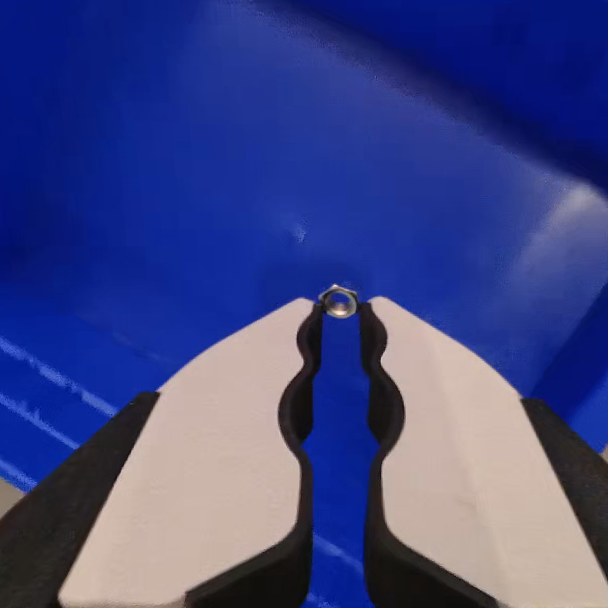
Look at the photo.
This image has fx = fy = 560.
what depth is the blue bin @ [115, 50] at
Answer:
about 27.5 cm
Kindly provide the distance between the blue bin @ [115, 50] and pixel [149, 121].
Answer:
about 3.4 cm
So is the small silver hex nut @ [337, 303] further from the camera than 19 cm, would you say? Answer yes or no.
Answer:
no
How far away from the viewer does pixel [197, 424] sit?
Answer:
about 8.9 cm
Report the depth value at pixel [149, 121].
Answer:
about 27.6 cm
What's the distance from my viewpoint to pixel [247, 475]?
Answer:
about 7.9 cm
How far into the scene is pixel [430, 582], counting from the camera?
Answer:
about 6.4 cm
